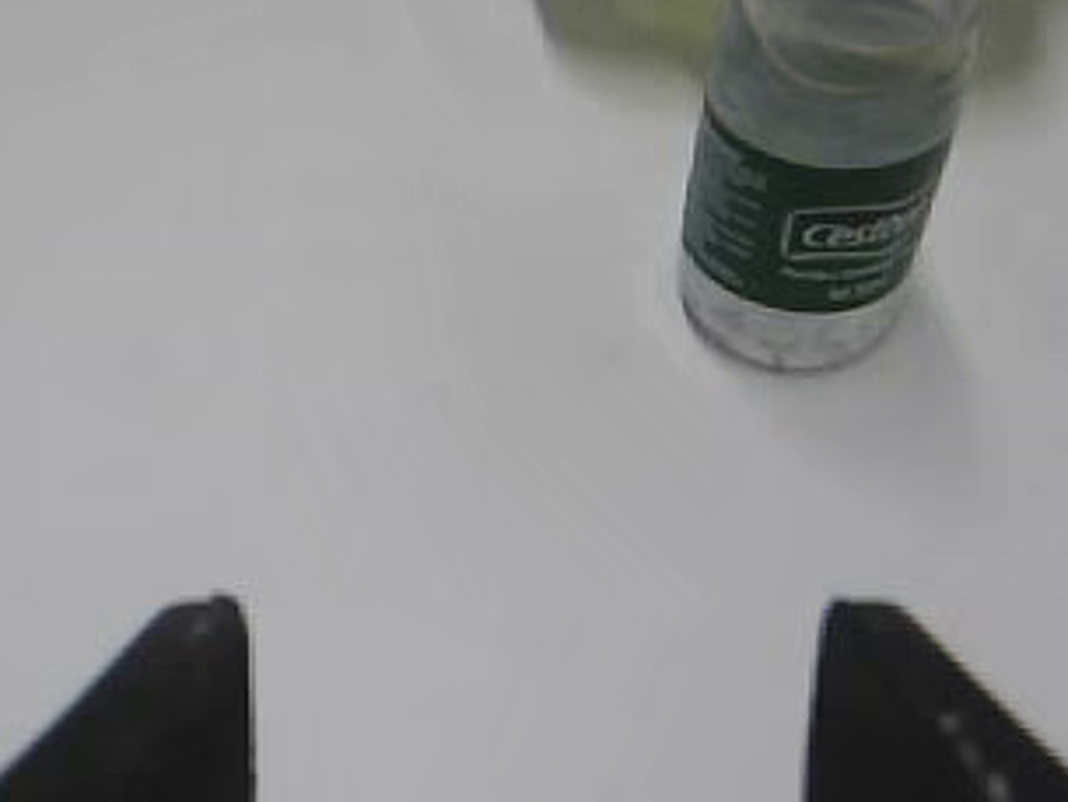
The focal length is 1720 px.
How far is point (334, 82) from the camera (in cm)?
52.4
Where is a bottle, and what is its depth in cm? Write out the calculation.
Position in the image: (842, 61)
Opposite edges: (731, 10), (966, 68)
Apparent size = sqrt((966 - 731)^2 + (68 - 10)^2) = 242 px
Physical size: about 5.5 cm
Depth = focal length * physical size / apparent size = 1720 * 5.5 / 242 = 39.1 cm
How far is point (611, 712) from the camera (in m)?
0.38
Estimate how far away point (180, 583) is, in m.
0.40
